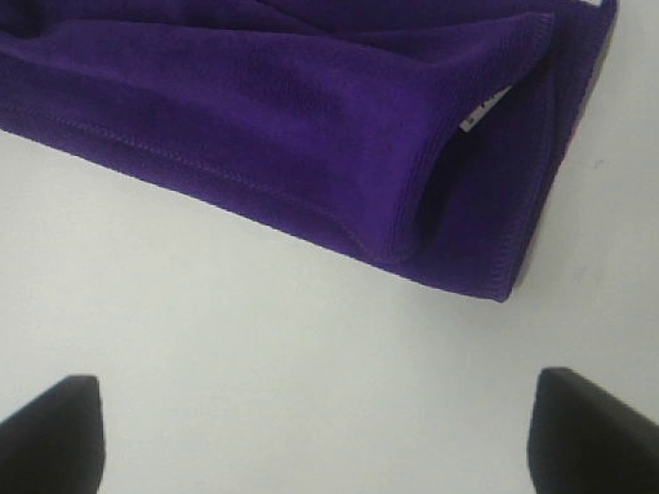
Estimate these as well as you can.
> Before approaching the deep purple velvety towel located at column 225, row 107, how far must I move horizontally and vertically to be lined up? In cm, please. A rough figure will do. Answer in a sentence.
To face the deep purple velvety towel located at column 225, row 107 head-on, the hand should translate 3 centimeters left and 4 centimeters up.
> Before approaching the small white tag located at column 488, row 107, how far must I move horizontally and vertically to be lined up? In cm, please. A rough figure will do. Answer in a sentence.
To face the small white tag located at column 488, row 107 head-on, the hand should translate 6 centimeters right and 4 centimeters up.
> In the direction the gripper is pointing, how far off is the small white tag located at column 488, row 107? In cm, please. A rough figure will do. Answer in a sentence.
The axial distance from the jaws to the small white tag located at column 488, row 107 is 11 centimeters.
